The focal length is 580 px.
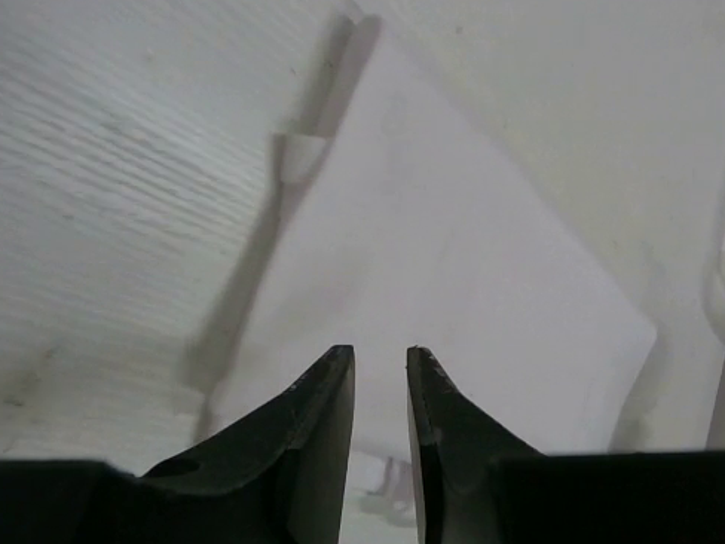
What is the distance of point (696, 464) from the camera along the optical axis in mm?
32

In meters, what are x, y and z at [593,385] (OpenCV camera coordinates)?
(0.167, 0.082, 0.406)

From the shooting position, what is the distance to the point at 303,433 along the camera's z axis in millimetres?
92

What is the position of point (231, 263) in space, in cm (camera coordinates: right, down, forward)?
(-3.9, -0.2, 17.7)

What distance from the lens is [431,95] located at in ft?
0.77

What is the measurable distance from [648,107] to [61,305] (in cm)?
40.6

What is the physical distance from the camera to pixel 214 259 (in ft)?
0.57

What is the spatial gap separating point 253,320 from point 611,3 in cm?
29.8

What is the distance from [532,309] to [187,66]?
22.8cm

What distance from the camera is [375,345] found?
0.23 metres

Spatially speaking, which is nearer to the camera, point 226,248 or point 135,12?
point 135,12

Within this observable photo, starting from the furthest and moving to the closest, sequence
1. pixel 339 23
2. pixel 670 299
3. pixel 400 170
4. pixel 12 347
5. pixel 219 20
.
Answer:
pixel 670 299
pixel 400 170
pixel 339 23
pixel 219 20
pixel 12 347

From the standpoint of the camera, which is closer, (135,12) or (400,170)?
(135,12)

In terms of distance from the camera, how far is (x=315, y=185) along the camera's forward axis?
7.77 inches

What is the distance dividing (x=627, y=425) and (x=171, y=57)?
0.47 metres

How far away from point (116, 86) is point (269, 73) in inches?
1.86

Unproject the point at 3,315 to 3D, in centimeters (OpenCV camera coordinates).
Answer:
(-8.2, 1.0, 13.6)

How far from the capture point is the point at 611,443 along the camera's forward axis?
1.495 ft

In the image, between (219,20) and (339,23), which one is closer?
(219,20)

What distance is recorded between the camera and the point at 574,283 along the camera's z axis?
35.7 cm

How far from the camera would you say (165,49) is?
0.511ft

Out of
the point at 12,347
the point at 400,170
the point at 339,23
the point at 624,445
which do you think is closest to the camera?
the point at 12,347

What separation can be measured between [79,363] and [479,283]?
182mm
